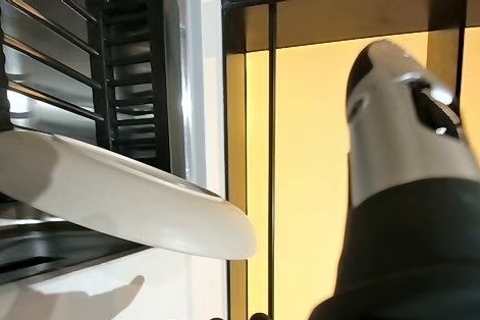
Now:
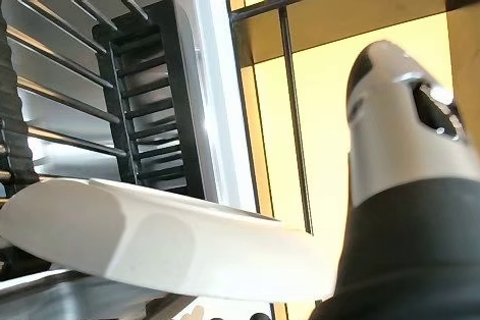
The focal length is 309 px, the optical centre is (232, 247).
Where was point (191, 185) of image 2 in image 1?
[159, 158]
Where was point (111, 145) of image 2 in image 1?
[91, 109]
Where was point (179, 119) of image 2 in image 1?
[156, 95]
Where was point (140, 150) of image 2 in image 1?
[118, 117]
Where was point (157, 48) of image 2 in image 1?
[143, 24]
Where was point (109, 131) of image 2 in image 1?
[91, 96]
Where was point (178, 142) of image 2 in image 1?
[153, 115]
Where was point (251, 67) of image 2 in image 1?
[242, 55]
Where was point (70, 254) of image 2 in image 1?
[19, 186]
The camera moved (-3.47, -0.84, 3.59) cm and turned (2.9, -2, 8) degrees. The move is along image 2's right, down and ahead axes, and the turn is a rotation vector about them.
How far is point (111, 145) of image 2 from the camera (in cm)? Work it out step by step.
Same point in image 1: (91, 109)
Lens distortion: small
Without the rotation = (91, 109) rotated by (-2.9, 2, -8) degrees = (90, 149)
Shift in x = 90 − 111 = -21 px
Pixels from centre = 90 − 232 = -142 px
Depth = (focal length × move right − pixels from centre × move ahead) ÷ shift = (309 × (-3.47) − (-142) × 3.59) ÷ (-21) = (-1072.23 − (-509.78)) ÷ (-21) = -562.45 ÷ (-21) = 26.8 cm
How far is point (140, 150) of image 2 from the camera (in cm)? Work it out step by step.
Same point in image 1: (118, 117)
Lens distortion: small
Without the rotation = (118, 117) rotated by (-2.9, 2, -8) degrees = (117, 152)
Shift in x = 117 − 140 = -23 px
Pixels from centre = 117 − 232 = -115 px
Depth = (focal length × move right − pixels from centre × move ahead) ÷ shift = (309 × (-3.47) − (-115) × 3.59) ÷ (-23) = (-1072.23 − (-412.85)) ÷ (-23) = -659.38 ÷ (-23) = 28.7 cm
